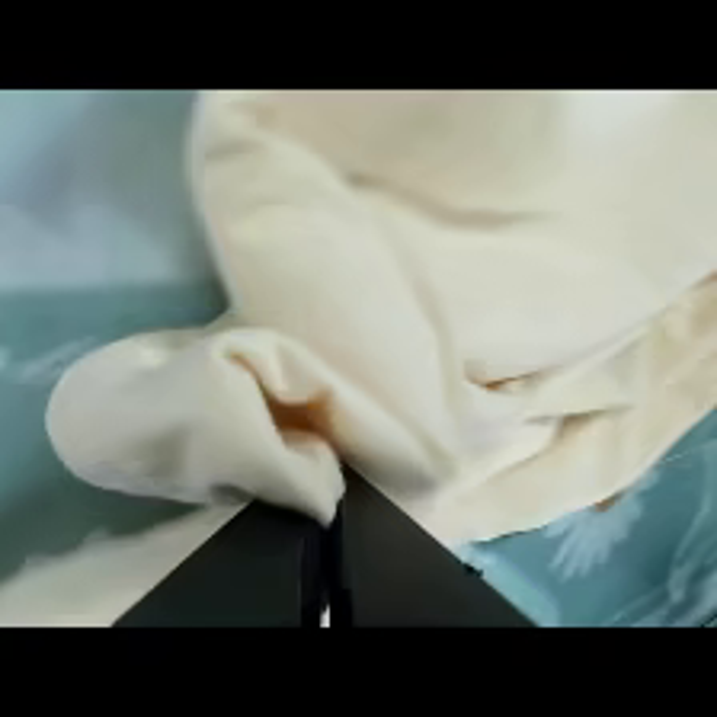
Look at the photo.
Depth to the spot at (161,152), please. The z-distance from the camera to the spot at (161,152) is 20.7cm.
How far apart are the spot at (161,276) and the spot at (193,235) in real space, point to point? The straight-line distance between the spot at (161,276) and the spot at (193,235) is 1.5cm.
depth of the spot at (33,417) The spot at (33,417) lies at roughly 21.5cm from the camera.
